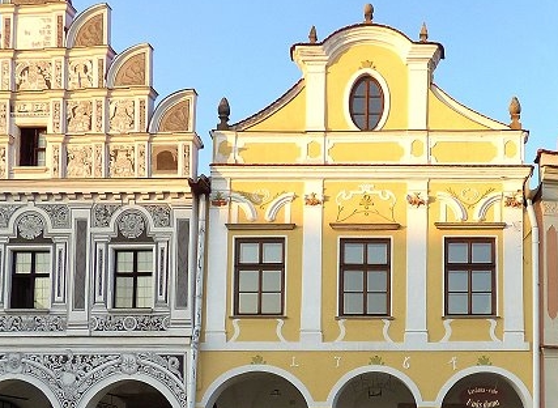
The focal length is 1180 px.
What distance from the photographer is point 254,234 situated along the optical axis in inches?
1119

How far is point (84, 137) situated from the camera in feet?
95.9

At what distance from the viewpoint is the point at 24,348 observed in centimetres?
2857

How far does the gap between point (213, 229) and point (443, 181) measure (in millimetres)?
5621

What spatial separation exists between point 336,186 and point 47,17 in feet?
27.7

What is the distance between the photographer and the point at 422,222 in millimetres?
27994

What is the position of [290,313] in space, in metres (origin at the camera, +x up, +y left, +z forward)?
(-2.58, -0.28, 27.99)

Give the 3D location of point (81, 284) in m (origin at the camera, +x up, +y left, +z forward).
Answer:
(-1.93, 4.71, 28.74)

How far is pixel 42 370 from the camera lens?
2838cm

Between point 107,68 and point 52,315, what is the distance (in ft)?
20.3

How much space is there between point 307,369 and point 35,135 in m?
9.05

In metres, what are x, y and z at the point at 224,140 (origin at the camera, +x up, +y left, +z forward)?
(1.53, 1.32, 28.88)

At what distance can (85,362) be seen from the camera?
28.2 metres

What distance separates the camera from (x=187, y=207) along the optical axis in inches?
1128

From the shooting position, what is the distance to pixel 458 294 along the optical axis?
27755mm

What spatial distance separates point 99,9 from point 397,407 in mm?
12364

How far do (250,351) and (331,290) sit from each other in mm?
2373

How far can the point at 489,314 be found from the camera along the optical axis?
1084 inches
